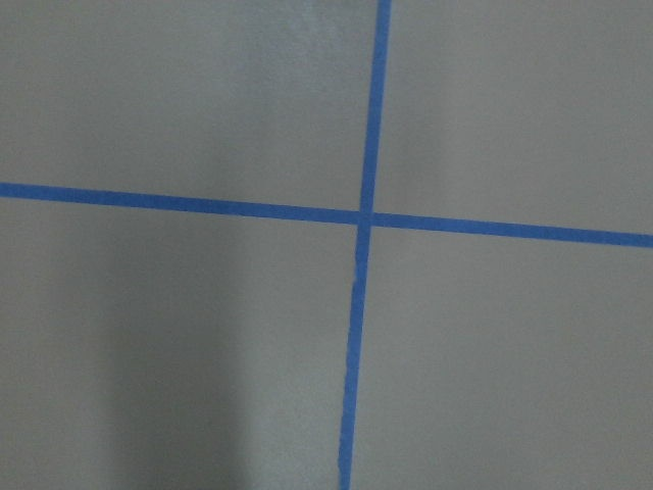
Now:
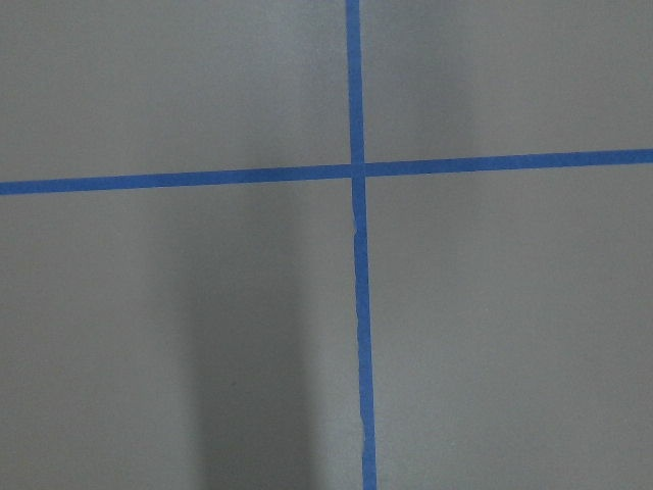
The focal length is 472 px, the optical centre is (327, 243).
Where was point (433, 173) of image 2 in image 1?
[437, 230]
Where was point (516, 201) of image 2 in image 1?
[512, 268]
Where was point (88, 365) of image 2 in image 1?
[51, 391]
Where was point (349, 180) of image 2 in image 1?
[354, 226]
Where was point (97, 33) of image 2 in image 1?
[106, 33]
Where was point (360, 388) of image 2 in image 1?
[341, 437]
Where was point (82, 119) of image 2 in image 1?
[76, 124]
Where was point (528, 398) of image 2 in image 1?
[499, 458]
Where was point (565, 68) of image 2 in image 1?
[571, 148]
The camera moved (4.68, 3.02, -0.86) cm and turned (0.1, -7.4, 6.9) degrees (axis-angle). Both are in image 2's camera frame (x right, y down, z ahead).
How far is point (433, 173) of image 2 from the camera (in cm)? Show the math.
Match in image 1: (437, 230)
Lens distortion: small
With the camera's turn undone = (437, 230) rotated by (-0.1, 7.4, -6.9) degrees = (501, 213)
Disparity in x = 501 - 433 = 68 px
Pixels from centre = 501 - 327 = 174 px
Depth = (focal length * move right - pixels from centre * move ahead) / disparity = (472 * 4.68 - 174 * (-0.86)) / 68 = (2208.96 - (-149.64)) / 68 = 2358.6 / 68 = 34.7 cm
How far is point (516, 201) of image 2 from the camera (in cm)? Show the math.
Match in image 1: (512, 268)
Lens distortion: small
With the camera's turn undone = (512, 268) rotated by (-0.1, 7.4, -6.9) degrees = (588, 243)
Disparity in x = 588 - 516 = 72 px
Pixels from centre = 588 - 327 = 261 px
Depth = (focal length * move right - pixels from centre * move ahead) / disparity = (472 * 4.68 - 261 * (-0.86)) / 72 = (2208.96 - (-224.46)) / 72 = 2433.42 / 72 = 33.8 cm
